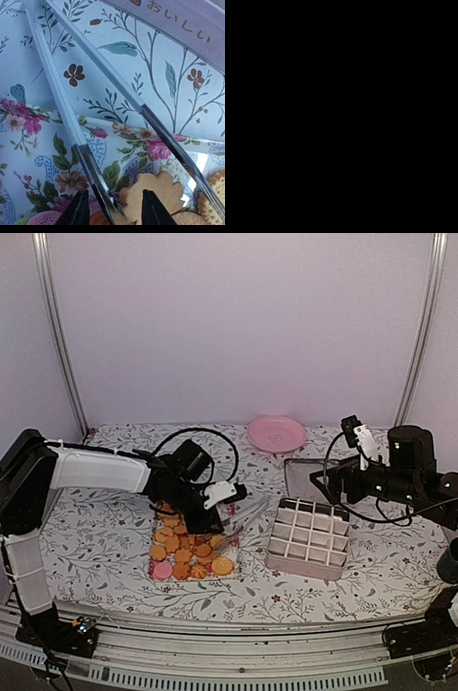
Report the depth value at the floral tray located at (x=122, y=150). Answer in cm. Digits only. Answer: 13.3
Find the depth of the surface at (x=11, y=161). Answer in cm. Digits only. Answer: 13.3
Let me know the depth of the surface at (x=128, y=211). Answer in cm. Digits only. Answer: 11.5
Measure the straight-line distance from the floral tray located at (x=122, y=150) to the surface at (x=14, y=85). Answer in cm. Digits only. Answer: 10.1
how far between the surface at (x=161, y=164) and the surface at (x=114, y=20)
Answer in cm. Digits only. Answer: 12.0
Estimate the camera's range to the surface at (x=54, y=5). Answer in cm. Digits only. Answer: 13.9
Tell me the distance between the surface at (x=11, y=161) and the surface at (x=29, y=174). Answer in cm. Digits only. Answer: 1.9
